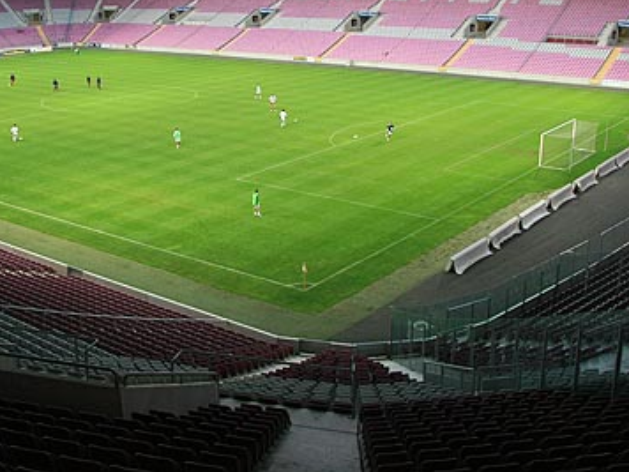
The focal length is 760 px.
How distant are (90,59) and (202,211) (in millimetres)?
52007

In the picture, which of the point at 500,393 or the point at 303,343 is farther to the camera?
the point at 303,343

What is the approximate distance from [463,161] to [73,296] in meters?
22.2

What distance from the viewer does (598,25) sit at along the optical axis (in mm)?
65013

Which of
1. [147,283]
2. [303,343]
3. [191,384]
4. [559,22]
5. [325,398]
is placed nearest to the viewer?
[191,384]

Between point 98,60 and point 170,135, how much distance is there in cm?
3672

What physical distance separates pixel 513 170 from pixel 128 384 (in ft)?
90.6

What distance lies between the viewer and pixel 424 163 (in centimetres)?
3628

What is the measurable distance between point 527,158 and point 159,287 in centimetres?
2104

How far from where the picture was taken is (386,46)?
7121 cm

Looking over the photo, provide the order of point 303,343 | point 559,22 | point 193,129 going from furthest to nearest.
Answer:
point 559,22
point 193,129
point 303,343

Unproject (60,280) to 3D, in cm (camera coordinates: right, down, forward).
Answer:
(-736, 129, 2178)

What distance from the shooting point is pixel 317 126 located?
43742mm

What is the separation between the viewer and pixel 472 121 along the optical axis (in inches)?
1790

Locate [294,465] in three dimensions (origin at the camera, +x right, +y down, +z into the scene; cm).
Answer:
(-25, 273, 928)

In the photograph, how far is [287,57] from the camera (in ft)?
242

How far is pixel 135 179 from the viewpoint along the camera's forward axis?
3375 centimetres

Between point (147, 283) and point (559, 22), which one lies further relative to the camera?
point (559, 22)

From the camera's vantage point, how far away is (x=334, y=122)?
147 ft

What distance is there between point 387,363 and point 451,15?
196 feet

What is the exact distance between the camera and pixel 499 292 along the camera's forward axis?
20.9 meters

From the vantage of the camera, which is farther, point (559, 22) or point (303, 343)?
point (559, 22)

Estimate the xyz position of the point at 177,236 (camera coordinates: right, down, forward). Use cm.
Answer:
(-495, 0, 2732)
